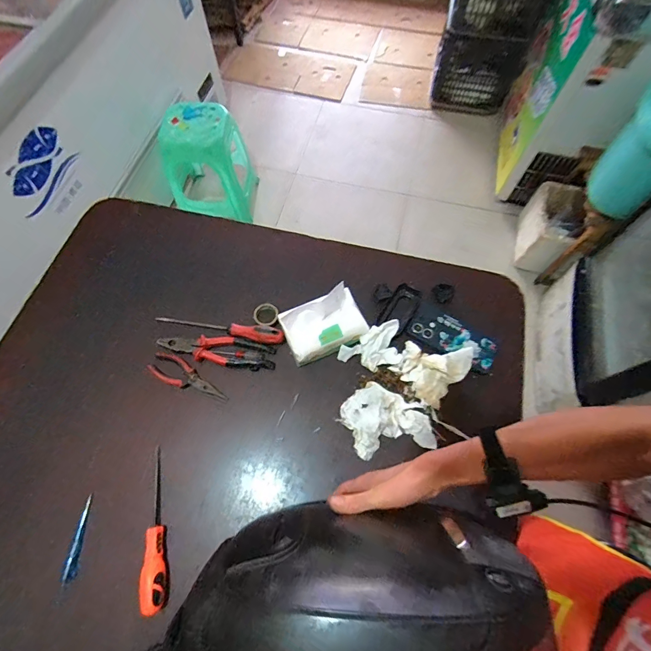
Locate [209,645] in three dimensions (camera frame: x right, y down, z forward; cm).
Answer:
(-9.8, 27.1, 30.0)

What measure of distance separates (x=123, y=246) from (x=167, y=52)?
48.36 inches

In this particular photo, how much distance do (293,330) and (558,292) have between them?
1246 millimetres

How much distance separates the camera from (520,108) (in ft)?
5.208

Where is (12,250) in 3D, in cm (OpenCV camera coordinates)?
(-92.5, -22.2, 104.7)

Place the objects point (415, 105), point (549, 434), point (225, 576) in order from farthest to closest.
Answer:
1. point (415, 105)
2. point (549, 434)
3. point (225, 576)

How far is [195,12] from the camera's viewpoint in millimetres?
1594

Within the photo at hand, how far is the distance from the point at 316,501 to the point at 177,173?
144.4 cm

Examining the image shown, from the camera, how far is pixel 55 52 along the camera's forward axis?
3.599ft

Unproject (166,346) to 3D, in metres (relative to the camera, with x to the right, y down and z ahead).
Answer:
(-0.288, 0.038, 0.643)

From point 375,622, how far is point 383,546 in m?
0.111

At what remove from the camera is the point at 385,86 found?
2074 millimetres

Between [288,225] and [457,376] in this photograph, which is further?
[288,225]

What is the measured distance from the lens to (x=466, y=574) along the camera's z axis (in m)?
0.324

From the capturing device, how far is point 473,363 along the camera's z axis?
0.641 metres

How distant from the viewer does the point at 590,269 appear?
4.188ft

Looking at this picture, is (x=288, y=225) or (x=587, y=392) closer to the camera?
(x=587, y=392)

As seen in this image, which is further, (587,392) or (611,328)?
(611,328)

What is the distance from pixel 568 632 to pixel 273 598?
32.0cm

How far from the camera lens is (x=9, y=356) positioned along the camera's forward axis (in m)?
0.674

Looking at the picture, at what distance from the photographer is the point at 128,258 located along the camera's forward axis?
0.770m

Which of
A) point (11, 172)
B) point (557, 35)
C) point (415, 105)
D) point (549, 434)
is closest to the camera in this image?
point (549, 434)

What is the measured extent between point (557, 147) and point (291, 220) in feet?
4.469
